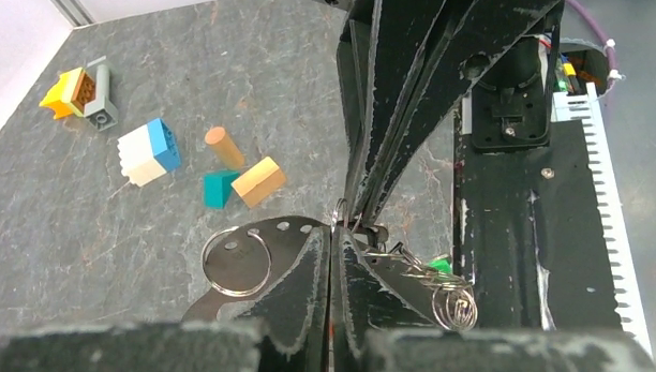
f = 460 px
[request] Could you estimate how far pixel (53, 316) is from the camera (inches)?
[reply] Roughly 19 inches.
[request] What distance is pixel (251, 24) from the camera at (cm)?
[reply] Roughly 70 centimetres.
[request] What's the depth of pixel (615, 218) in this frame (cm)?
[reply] Roughly 37 centimetres.
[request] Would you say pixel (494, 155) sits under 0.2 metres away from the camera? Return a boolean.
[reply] False
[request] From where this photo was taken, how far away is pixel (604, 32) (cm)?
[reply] Roughly 48 centimetres.
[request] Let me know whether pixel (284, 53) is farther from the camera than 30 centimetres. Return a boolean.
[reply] True
